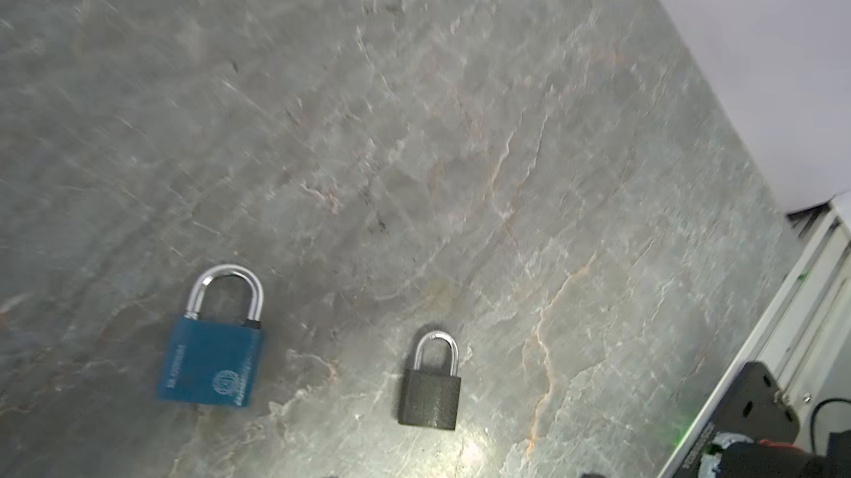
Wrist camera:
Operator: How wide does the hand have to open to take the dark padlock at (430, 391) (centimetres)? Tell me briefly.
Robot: About 3.2 cm across.
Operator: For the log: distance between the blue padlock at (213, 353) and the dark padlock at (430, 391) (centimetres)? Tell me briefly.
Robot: approx 10.7 cm
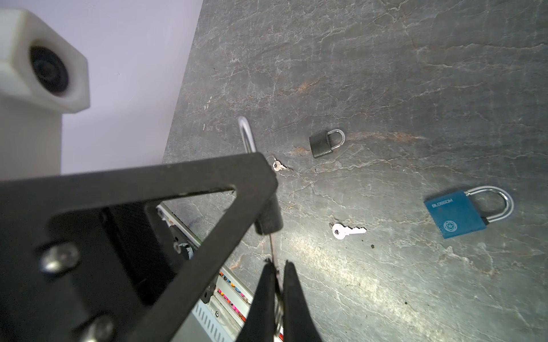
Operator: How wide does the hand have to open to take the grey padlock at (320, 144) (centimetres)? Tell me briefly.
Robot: About 3.1 cm across.
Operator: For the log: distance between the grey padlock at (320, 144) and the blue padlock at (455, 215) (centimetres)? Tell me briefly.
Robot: approx 16.2 cm
